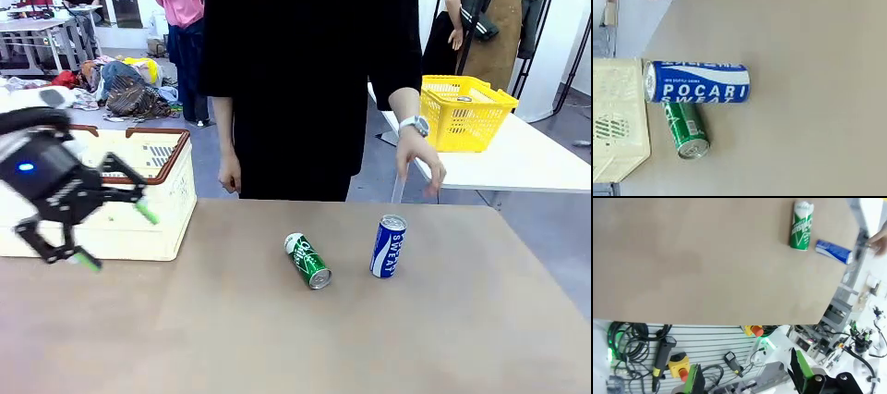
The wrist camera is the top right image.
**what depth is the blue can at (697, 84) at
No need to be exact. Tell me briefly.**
Measured from the camera, the blue can at (697, 84) is 51cm away.

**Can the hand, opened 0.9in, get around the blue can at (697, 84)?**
no

